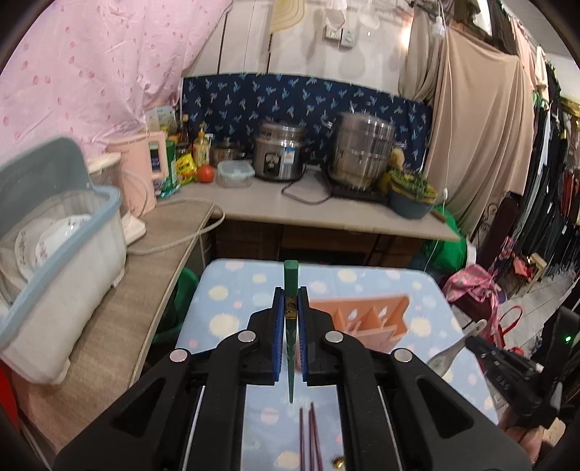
- Report the depth value at the spot at pixel 337,201. [metres] Round it. Digits only.
= 0.91
- Quick one: depth of the pink perforated utensil holder at 366,319? [metres] Round it. Digits only.
= 0.35
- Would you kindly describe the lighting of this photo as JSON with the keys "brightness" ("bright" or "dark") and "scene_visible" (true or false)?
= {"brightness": "bright", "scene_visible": true}
- Tell me which of the green chopstick at 291,275 and the spot at pixel 204,84 sits nearer to the lens.
= green chopstick at 291,275
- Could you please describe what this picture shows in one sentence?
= A black gripper holds a green chopstick upright over a patterned table with a pink container on it, in a cluttered kitchen with metal pots on the counter behind and clothes hanging on the right.
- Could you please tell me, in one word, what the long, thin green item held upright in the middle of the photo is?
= Chopstick
- From the camera, how far is the spot at 279,156? [metres] Round it. Digits only.
= 0.91
